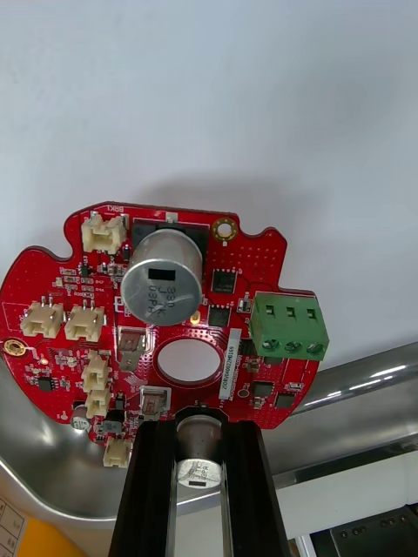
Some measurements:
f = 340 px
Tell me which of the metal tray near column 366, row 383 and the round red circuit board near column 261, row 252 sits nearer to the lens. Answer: The round red circuit board
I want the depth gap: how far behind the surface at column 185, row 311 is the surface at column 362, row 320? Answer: Approximately 5.4 centimeters
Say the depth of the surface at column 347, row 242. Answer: Approximately 12.5 centimeters
